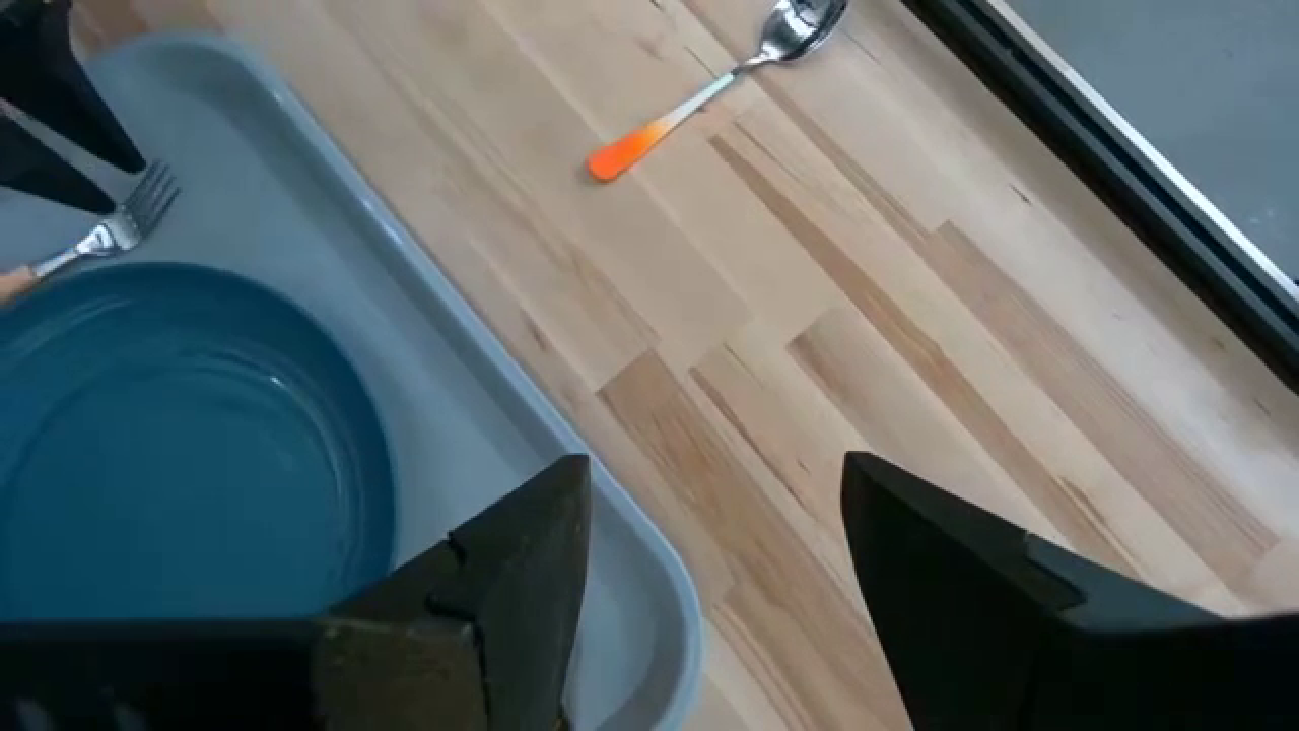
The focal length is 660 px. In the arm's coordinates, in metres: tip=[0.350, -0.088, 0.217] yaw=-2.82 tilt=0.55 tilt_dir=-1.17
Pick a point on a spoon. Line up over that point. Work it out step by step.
Spoon: at (709, 92)
Going straight down, the gripper lands at: (704, 491)
Offset right in the image: about 0.004 m
Offset up in the image: about 0.219 m
Image right, in the arm's axes = (cos(yaw), sin(yaw)) = (cos(-2.82), sin(-2.82)) = (-0.949, -0.316)
Image up, in the arm's axes = (-sin(yaw), cos(yaw)) = (0.316, -0.949)
Move = offset right * image right + offset up * image up = 0.004 * (-0.949, -0.316) + 0.219 * (0.316, -0.949) = (0.065, -0.209) m
Target = tip + move = (0.350, -0.088) + (0.065, -0.209) = (0.415, -0.297) m
Distance to move = sqrt(0.065^2 + (-0.209)^2) = 0.219 m
Lined up to begin with (within 0.02 m)? 0.219 >= 0.02, so no
